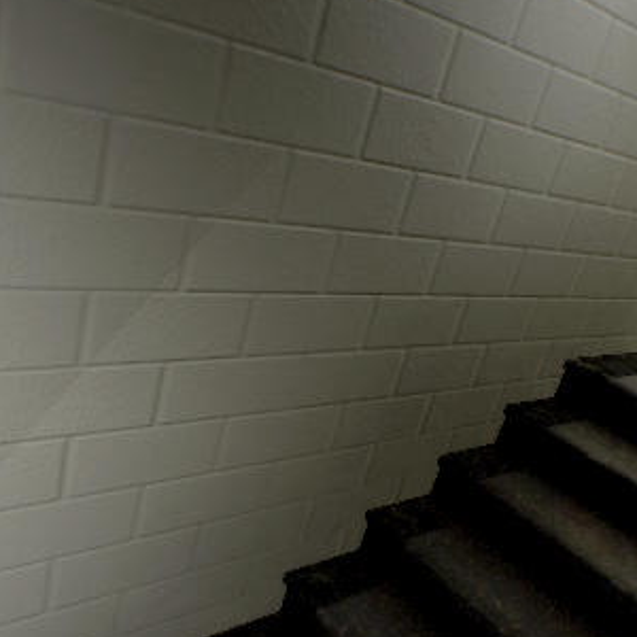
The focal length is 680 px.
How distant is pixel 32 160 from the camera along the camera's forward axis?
3.84 ft

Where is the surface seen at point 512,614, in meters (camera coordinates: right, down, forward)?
(0.57, 0.88, 1.95)

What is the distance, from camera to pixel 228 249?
4.90 feet

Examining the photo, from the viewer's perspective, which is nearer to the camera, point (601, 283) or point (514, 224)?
point (514, 224)

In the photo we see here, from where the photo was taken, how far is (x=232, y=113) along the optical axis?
1374 millimetres

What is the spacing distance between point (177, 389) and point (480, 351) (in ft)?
3.74

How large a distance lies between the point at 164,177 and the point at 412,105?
0.66 meters

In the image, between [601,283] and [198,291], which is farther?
[601,283]

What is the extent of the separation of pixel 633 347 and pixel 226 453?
2.11m

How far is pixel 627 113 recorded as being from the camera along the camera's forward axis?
88.4 inches

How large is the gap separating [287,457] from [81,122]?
107 centimetres

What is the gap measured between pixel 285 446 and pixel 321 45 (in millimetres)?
1017

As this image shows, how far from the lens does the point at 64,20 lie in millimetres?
1123

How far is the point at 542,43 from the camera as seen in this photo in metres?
1.86

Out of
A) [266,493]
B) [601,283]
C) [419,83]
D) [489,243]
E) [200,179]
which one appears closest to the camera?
[200,179]

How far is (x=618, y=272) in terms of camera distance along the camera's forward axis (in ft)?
8.75

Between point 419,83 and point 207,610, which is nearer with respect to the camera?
point 419,83

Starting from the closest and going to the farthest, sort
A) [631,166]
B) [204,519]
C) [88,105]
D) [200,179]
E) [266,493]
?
[88,105]
[200,179]
[204,519]
[266,493]
[631,166]

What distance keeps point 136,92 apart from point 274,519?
49.5 inches

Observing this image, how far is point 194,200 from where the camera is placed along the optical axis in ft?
4.58

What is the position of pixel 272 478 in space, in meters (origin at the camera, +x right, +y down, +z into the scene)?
(-0.13, 0.46, 1.90)

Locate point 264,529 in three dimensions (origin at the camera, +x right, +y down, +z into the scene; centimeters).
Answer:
(-16, 63, 197)

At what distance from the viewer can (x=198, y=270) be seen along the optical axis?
147cm
